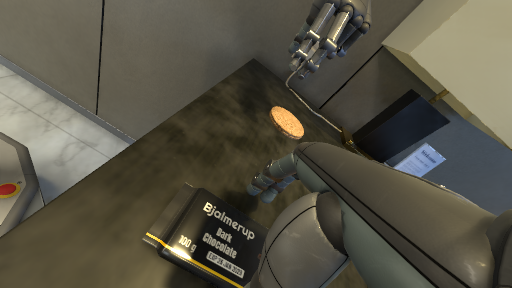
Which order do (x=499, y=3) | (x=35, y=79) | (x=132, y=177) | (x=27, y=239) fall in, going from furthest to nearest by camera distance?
(x=35, y=79), (x=499, y=3), (x=132, y=177), (x=27, y=239)

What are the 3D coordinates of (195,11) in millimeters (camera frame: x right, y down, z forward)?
(-203, -445, 628)

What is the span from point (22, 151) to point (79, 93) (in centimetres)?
49.1

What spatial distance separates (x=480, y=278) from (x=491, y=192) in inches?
43.87

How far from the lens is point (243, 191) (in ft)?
0.846

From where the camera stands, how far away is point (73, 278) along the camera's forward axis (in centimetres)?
12.9

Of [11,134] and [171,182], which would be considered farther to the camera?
[11,134]

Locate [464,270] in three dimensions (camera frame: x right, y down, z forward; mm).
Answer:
(47, 29, 42)

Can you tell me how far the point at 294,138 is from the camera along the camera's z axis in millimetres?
432

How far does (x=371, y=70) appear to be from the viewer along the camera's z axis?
0.600m

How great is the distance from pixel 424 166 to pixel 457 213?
806mm

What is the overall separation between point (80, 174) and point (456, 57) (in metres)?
1.341

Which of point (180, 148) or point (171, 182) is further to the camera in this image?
point (180, 148)

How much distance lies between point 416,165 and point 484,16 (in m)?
0.467

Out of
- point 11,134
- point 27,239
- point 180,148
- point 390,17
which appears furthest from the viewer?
point 11,134

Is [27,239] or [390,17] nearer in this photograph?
[27,239]

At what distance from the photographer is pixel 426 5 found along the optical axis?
45.1cm

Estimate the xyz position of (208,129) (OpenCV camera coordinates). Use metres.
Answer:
(-0.076, -0.023, 0.298)

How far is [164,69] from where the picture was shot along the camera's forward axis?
30.45 inches

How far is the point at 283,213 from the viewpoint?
0.094 meters

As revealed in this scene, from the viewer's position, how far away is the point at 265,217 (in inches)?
9.86

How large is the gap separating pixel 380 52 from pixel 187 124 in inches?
24.15

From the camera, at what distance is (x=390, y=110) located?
0.560 meters
